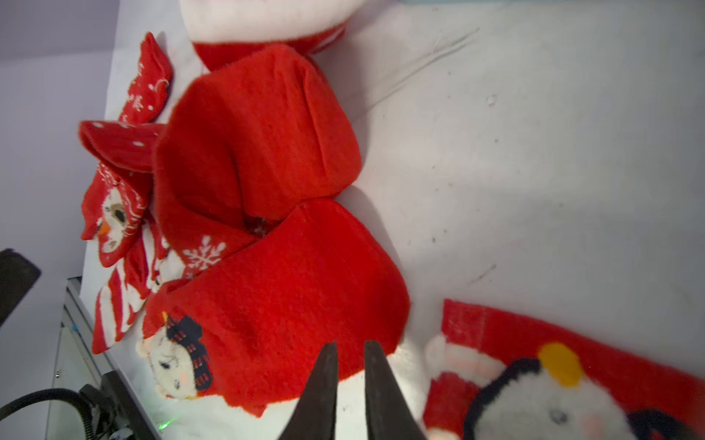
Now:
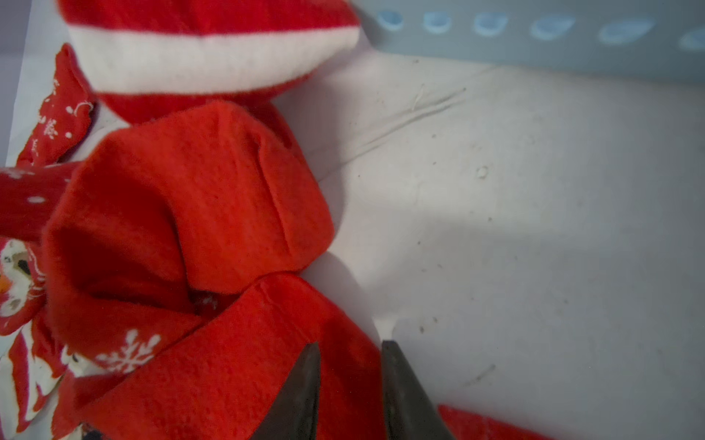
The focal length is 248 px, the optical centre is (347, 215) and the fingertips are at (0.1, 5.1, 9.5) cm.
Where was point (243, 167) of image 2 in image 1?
[292, 95]
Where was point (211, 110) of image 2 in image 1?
[269, 52]
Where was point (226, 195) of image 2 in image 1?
[277, 125]
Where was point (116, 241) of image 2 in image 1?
[197, 166]
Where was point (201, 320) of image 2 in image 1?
[254, 238]
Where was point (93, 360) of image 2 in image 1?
[180, 254]
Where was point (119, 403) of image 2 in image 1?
[197, 290]
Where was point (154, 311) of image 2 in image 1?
[221, 225]
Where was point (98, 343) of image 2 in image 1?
[184, 240]
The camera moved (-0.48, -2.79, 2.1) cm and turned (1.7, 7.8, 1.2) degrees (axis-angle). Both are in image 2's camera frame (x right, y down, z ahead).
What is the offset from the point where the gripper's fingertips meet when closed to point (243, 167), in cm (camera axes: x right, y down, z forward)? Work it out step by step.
In image 1: (292, 95)
Lens distortion: small, but non-square pixels can throw off triangulation
Depth by eye ≈ 8.9 cm
Right of the camera = (x - centre x) × depth / focal length = (243 - 347) × 8.9 / 248 = -3.7 cm
Down from the camera = (y - centre y) × depth / focal length = (167 - 215) × 8.9 / 248 = -1.7 cm
From the fingertips = (right, down, depth) - fingertips = (-3.7, -1.7, 8.9) - (0.1, 5.1, 9.5) = (-3.8, -6.8, -0.6) cm
Is that point where the fingertips would close? no
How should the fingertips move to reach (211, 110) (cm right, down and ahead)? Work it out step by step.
In image 1: (269, 52)
Lens distortion: small, but non-square pixels can throw off triangulation
Depth by eye ≈ 8.5 cm
Right of the camera ≈ -4.7 cm
Down from the camera ≈ -3.4 cm
From the fingertips = (right, down, depth) - fingertips = (-4.7, -3.4, 8.5) - (0.1, 5.1, 9.5) = (-4.8, -8.5, -1.0) cm
Is that point where the fingertips would close? no
